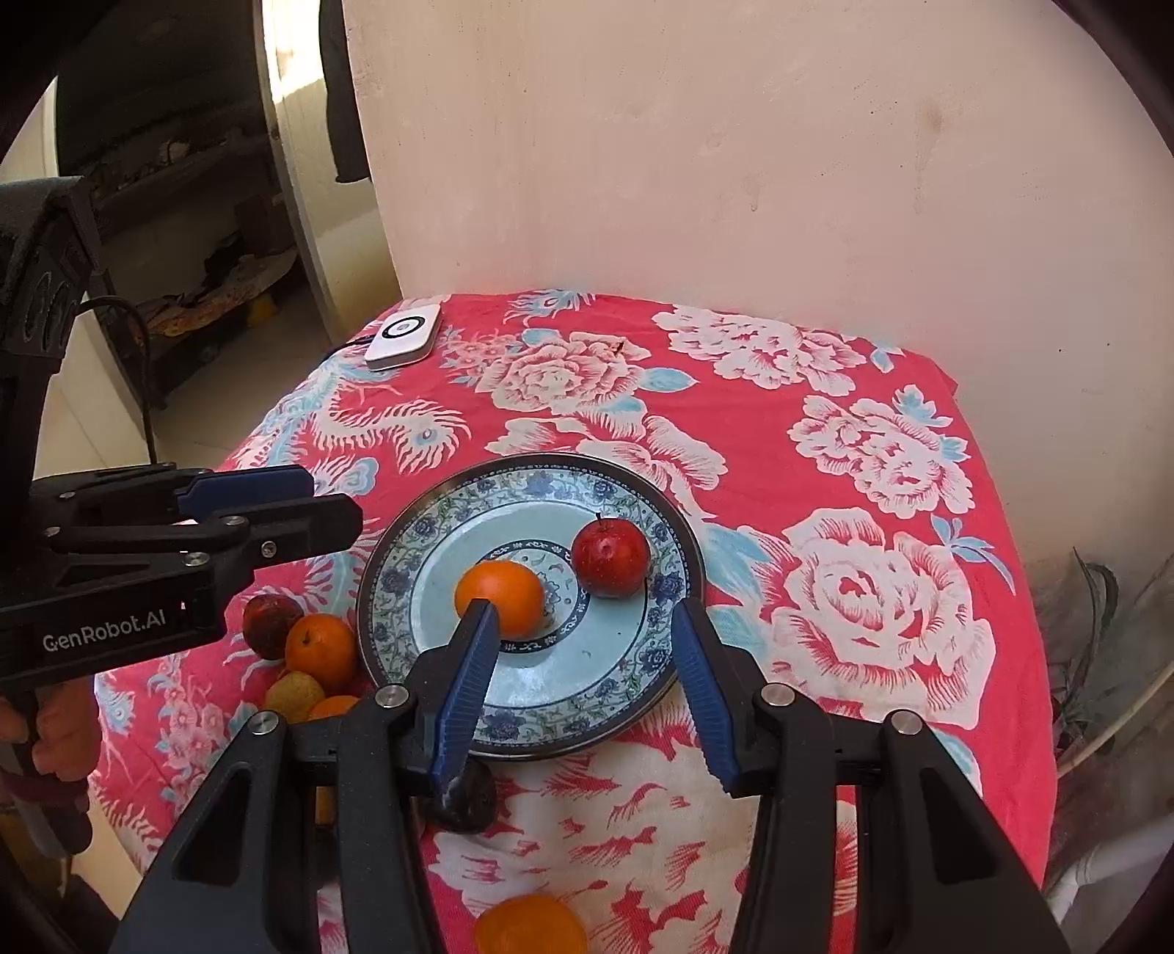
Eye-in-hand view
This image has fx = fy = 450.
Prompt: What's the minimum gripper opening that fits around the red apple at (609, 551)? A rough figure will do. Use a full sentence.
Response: To grasp the red apple at (609, 551), the gripper must open about 31 millimetres.

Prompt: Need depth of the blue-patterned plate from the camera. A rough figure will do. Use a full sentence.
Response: The distance between the lens and the blue-patterned plate is 158 millimetres.

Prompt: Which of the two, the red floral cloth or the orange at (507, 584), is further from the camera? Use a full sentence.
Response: Of the red floral cloth and the orange at (507, 584), the camera is farther from the red floral cloth.

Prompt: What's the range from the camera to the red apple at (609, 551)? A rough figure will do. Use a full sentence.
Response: Relative to the camera, the red apple at (609, 551) sits at a depth of 169 millimetres.

